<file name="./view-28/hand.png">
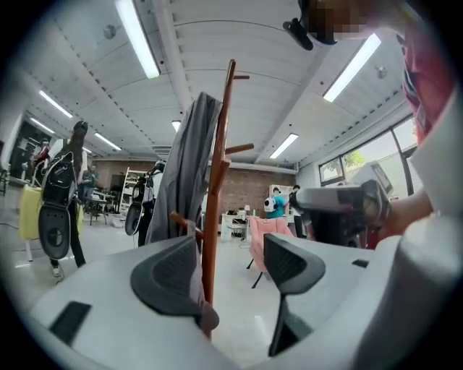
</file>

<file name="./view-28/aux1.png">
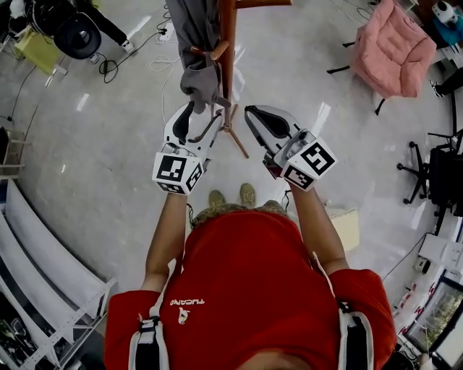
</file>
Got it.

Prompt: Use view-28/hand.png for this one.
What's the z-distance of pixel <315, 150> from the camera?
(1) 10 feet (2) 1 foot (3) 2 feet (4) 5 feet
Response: (1) 10 feet

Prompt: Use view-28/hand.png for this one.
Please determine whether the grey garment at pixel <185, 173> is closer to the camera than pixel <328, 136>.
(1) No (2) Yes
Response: (2) Yes

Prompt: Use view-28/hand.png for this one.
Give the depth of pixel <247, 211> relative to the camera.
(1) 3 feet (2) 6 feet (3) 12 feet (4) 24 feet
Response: (3) 12 feet

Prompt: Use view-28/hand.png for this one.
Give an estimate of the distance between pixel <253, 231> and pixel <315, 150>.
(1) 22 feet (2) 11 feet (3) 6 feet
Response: (2) 11 feet

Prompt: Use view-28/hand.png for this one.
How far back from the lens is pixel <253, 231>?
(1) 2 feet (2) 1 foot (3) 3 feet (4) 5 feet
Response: (4) 5 feet

